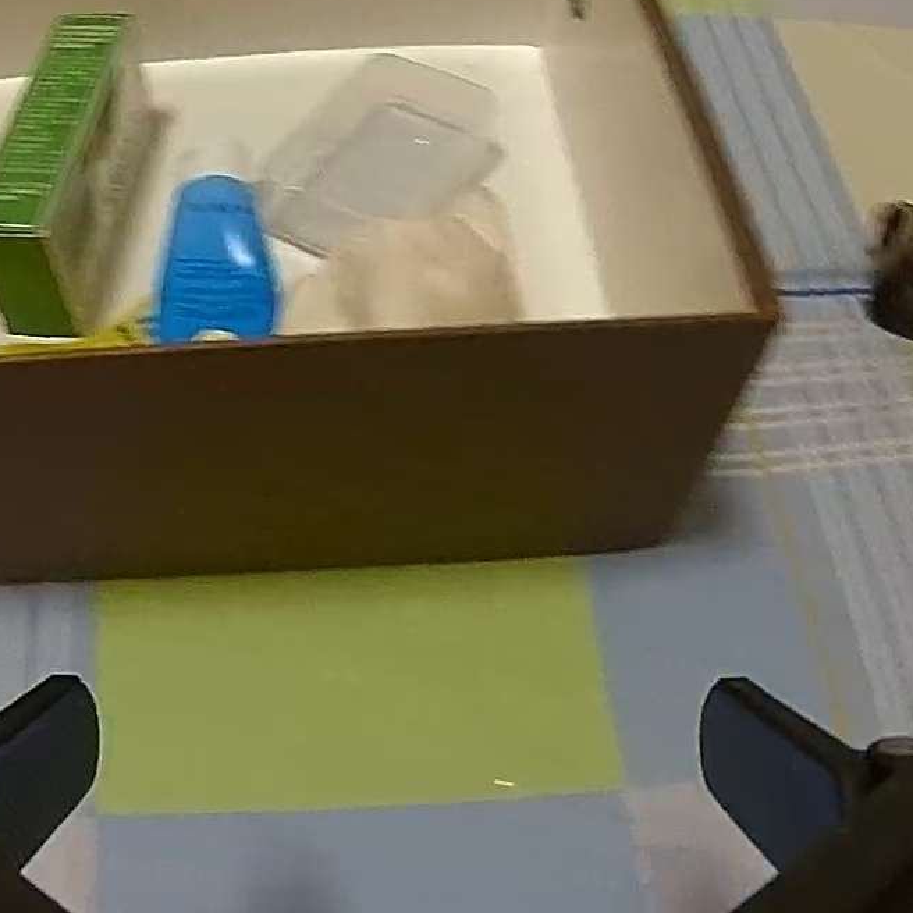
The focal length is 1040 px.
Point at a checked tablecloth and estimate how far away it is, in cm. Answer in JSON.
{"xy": [345, 684], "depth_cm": 29.3}
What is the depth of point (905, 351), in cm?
36.2
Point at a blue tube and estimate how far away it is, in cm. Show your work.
Position in the image: (219, 259)
Edge pixels: (160, 259), (274, 259)
Apparent size = 274 - 160 = 114 px
True size: about 3.9 cm
Distance from the camera = focal length * true size / apparent size = 1040 * 3.9 / 114 = 35.6 cm
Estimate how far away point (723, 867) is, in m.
0.262
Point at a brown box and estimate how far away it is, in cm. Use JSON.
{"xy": [151, 475], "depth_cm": 25.3}
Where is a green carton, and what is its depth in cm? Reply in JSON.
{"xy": [46, 176], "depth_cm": 31.8}
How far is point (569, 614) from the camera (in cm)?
30.5
